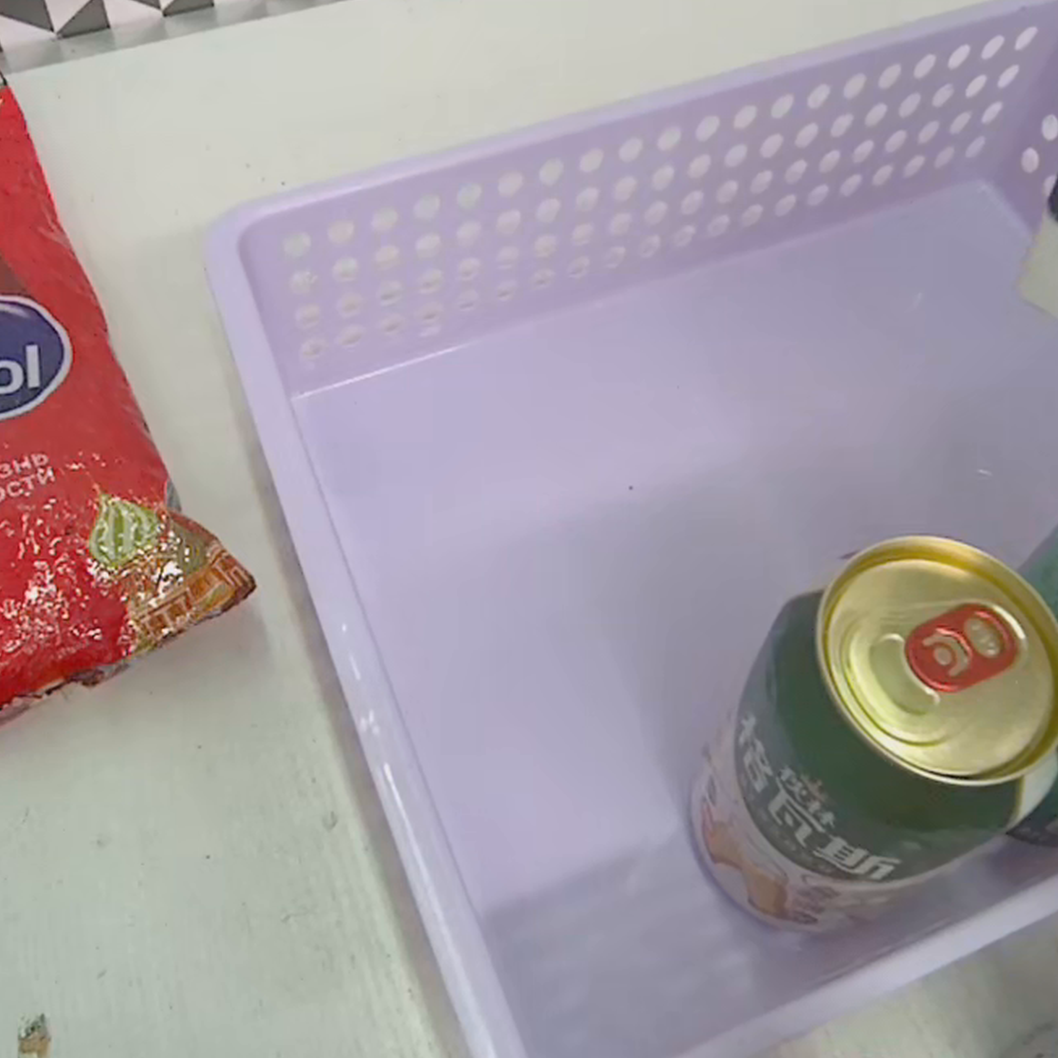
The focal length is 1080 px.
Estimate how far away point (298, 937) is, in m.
0.312
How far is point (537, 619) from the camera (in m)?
0.362
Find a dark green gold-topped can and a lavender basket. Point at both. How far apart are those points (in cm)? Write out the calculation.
Dark green gold-topped can: at (895, 739), depth ≈ 23.7 cm
Lavender basket: at (627, 166), depth ≈ 38.4 cm
Offset across the image ≈ 16.0 cm
Depth offset = 38.4 - 23.7 = 14.7 cm
Distance = √(offset across the image² + depth offset²) = √(16.0² + 14.7²) = 21.7 cm
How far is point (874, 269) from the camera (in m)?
0.441
